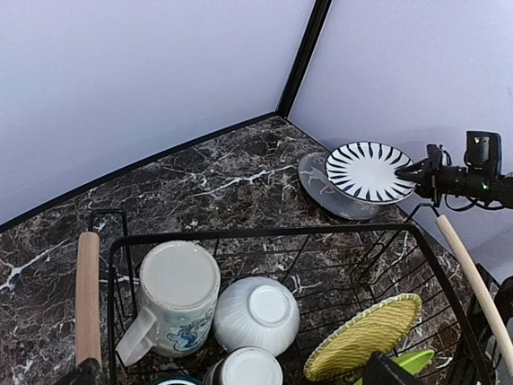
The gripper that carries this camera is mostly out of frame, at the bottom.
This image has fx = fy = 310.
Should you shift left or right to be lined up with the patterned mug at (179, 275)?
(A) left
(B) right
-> A
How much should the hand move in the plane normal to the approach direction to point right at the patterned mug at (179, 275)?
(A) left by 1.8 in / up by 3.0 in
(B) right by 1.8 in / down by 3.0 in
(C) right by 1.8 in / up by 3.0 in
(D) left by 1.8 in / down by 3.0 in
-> D
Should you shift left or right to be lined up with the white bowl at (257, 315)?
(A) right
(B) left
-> A
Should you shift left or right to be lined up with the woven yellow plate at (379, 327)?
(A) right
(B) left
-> A
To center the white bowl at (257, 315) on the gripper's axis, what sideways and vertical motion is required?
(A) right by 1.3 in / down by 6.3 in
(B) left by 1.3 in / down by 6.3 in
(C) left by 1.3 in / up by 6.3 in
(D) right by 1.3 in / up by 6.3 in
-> A
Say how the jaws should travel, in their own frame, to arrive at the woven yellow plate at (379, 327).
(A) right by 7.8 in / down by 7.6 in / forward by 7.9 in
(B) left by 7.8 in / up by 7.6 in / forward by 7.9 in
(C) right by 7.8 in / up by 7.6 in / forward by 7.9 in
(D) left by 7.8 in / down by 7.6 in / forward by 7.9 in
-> A
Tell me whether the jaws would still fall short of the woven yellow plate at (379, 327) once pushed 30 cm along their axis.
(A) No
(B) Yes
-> A
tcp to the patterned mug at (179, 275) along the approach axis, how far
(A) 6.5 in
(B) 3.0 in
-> A
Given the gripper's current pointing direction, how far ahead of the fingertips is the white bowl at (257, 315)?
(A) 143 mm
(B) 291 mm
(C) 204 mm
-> C
